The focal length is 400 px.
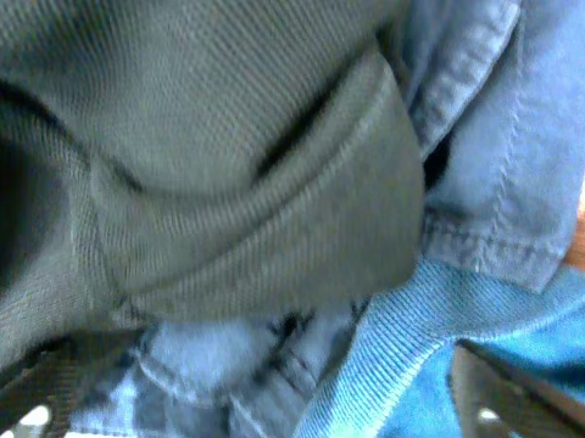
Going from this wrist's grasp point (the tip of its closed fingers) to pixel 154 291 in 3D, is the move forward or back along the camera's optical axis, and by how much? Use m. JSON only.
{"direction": "back", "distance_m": 0.032}

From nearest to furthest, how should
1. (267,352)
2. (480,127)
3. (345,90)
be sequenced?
1. (345,90)
2. (267,352)
3. (480,127)

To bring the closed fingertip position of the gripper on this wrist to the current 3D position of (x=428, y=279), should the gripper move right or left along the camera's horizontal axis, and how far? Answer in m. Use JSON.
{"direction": "right", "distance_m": 0.046}

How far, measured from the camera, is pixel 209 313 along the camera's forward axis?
71mm

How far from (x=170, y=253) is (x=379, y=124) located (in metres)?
0.038

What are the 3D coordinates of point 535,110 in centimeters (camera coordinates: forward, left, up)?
(10.8, -6.4, 2.9)

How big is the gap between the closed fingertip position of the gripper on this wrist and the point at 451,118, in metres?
0.075

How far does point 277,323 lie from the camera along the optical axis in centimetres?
9.1

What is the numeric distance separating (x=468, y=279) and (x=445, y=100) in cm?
5.2

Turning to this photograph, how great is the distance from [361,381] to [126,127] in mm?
84

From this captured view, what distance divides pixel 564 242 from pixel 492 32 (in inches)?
2.33

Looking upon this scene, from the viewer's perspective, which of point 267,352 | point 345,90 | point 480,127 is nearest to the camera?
point 345,90

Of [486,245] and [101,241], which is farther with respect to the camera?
[486,245]

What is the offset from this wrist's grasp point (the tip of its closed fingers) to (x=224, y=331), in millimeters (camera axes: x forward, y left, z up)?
(-9, 8, 9)

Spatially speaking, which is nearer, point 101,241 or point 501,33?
point 101,241

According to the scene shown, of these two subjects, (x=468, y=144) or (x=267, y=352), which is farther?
(x=468, y=144)

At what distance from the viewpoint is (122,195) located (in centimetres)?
6.4

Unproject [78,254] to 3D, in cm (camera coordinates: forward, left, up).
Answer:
(6.2, 3.5, -0.6)

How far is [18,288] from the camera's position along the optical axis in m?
0.069

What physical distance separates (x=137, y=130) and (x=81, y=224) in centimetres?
1.8

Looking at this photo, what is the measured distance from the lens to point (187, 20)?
0.051 m

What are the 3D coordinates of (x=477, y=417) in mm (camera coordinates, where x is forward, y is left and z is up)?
(80, -36, -39)

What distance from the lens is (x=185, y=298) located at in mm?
64

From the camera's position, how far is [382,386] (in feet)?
0.338

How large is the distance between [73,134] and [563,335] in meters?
0.175

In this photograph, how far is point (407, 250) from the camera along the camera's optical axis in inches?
3.09

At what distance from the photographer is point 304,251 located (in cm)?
6.7
